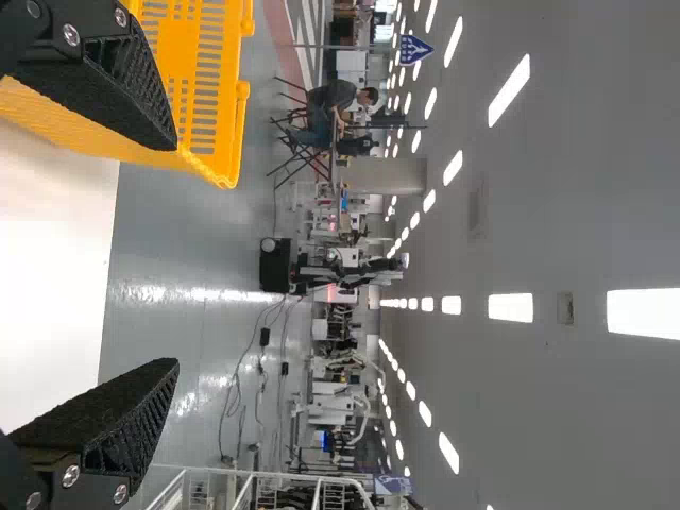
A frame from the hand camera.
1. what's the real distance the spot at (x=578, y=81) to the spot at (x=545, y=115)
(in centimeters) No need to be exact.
Approx. 56 centimetres.
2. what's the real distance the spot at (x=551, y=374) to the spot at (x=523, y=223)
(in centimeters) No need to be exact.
Approx. 150 centimetres.
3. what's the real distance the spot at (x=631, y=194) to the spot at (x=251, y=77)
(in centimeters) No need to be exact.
Approx. 325 centimetres.
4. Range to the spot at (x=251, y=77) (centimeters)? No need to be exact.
Approx. 392 centimetres.
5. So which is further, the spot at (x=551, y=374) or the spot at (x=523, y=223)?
The spot at (x=523, y=223).
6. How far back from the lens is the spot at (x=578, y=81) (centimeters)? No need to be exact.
Approx. 326 centimetres.
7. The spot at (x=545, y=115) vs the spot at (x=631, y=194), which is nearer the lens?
The spot at (x=631, y=194).
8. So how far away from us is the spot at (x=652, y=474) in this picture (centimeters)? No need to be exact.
Approx. 232 centimetres.
